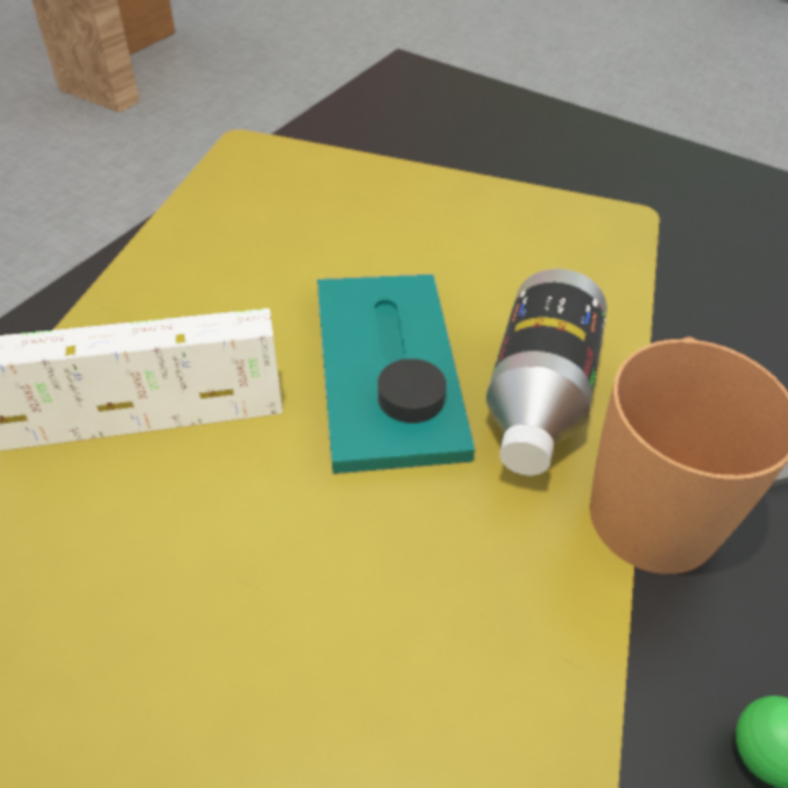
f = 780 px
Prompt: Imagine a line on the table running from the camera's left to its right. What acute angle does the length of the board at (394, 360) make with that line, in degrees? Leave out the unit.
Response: 83

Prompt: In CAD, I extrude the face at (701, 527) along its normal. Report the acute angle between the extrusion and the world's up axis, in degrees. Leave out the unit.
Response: 85

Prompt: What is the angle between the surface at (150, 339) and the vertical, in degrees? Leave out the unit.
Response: 89

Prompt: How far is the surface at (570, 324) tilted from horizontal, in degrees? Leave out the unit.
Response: 16

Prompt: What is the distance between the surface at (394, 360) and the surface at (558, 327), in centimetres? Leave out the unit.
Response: 12

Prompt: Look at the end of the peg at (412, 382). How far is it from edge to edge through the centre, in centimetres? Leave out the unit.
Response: 4

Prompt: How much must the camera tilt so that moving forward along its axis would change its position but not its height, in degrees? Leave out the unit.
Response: 47

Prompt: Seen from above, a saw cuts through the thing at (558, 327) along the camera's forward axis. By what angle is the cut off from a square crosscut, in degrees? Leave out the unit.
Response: 73

